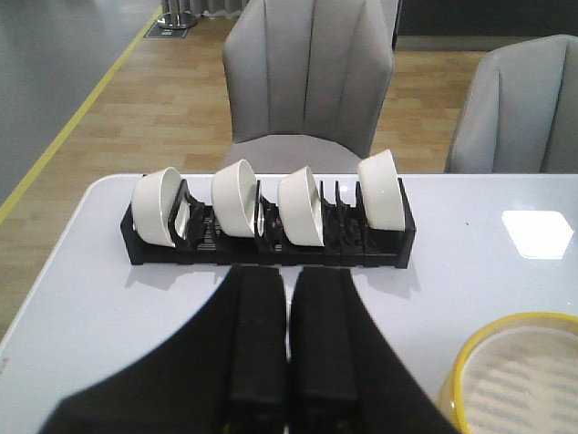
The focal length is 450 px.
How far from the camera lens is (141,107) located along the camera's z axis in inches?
108.38

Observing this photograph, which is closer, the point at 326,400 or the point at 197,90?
the point at 326,400

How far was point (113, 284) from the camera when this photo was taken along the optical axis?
24.77 inches

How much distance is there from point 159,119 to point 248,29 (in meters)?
1.48

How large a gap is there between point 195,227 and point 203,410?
0.63m

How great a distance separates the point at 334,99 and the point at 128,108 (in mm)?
1773

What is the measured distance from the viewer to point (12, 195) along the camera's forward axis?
6.691ft

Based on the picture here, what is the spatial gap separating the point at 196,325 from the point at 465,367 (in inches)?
15.06

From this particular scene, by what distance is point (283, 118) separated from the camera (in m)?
1.49

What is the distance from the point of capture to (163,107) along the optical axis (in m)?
2.75

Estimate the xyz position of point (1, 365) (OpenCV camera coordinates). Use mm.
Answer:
(-339, 174, 539)

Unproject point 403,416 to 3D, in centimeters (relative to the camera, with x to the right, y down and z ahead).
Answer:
(1.8, 3.0, 7.0)

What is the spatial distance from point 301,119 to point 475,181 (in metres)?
0.80

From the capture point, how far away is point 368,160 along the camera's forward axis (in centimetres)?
61.6

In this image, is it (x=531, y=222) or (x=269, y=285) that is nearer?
(x=269, y=285)

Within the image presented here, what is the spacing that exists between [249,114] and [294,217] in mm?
901

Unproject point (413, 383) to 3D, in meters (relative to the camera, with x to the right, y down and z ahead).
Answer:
(0.021, 0.028, 0.078)

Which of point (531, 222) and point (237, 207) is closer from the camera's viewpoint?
point (237, 207)

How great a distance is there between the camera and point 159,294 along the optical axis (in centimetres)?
61.8

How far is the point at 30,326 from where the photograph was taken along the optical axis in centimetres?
57.9

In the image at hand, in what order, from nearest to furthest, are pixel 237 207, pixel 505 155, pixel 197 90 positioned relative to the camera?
pixel 237 207, pixel 505 155, pixel 197 90

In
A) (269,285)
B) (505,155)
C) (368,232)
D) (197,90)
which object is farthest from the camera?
(197,90)

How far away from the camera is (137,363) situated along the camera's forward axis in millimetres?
75
